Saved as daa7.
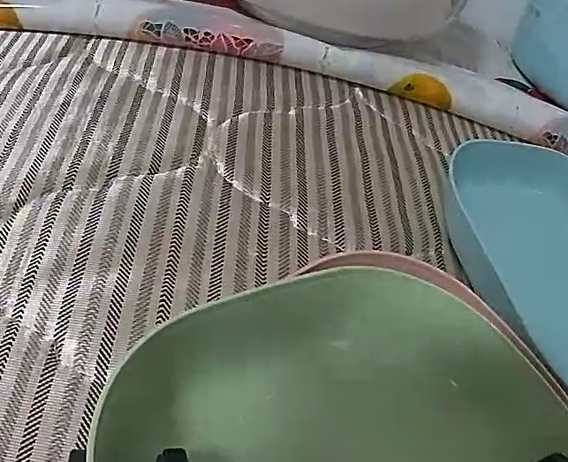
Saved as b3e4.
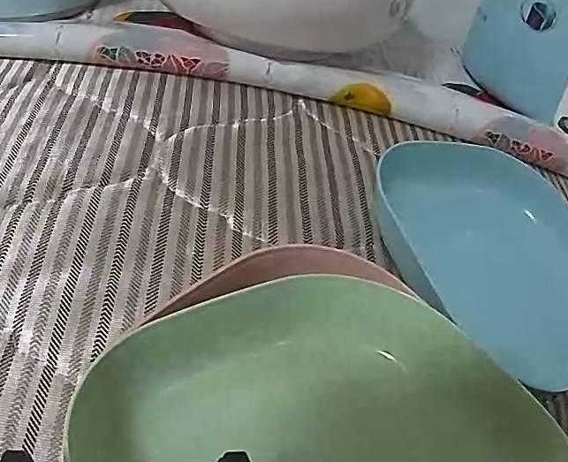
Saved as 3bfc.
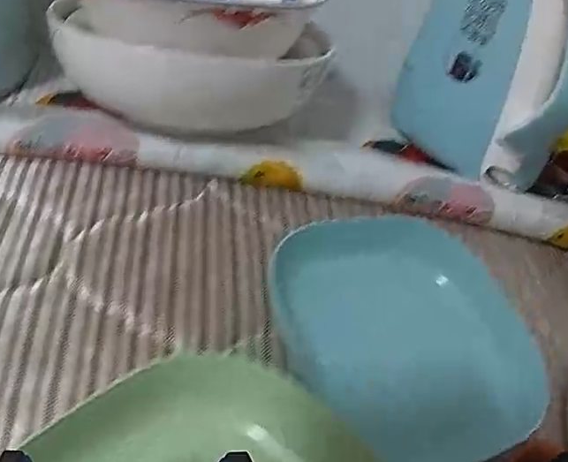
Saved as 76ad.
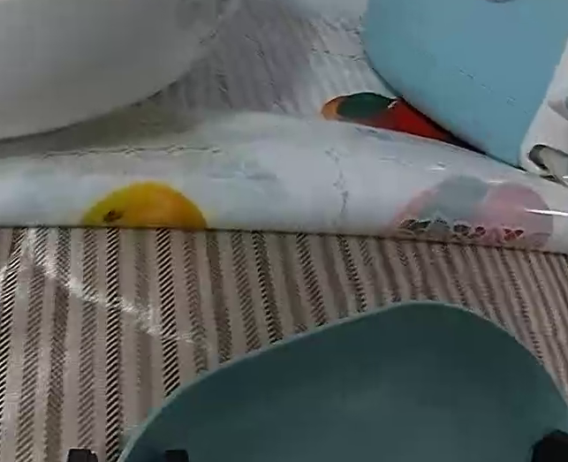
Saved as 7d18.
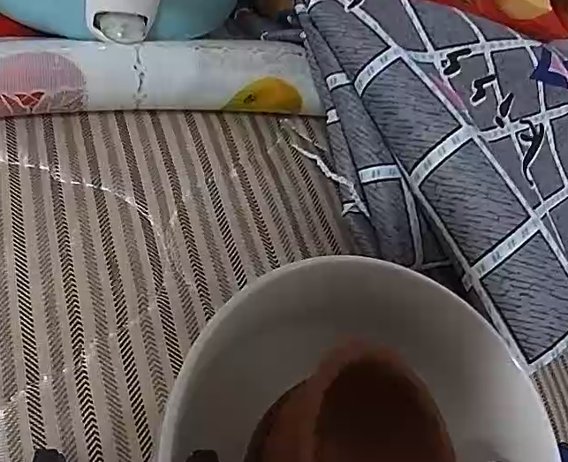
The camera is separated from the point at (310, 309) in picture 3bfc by 27.0 centimeters.
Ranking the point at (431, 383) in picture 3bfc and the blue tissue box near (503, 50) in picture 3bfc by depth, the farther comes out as the blue tissue box near (503, 50) in picture 3bfc.
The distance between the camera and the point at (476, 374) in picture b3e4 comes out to 18.0 centimeters.
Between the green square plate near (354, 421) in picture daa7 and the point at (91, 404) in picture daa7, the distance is 8.1 centimeters.
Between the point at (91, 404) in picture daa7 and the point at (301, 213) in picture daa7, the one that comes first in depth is the point at (91, 404) in picture daa7.
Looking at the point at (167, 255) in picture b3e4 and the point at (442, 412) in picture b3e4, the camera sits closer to the point at (442, 412) in picture b3e4.
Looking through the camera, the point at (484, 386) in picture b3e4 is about 17.8 centimeters away.
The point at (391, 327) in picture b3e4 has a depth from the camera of 19.2 centimeters.
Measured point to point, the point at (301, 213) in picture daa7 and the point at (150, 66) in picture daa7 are 11.7 centimeters apart.
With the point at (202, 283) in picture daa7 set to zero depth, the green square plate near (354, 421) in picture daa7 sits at -2.7 centimeters.
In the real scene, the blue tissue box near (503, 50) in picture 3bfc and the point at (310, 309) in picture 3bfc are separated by 24.5 centimeters, point to point.
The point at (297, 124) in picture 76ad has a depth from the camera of 20.5 centimeters.
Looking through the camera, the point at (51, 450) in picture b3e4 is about 14.9 centimeters away.
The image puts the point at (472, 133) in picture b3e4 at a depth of 34.1 centimeters.
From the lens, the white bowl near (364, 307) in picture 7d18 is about 14.5 centimeters away.
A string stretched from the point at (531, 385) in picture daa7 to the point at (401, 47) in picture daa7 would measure 22.0 centimeters.
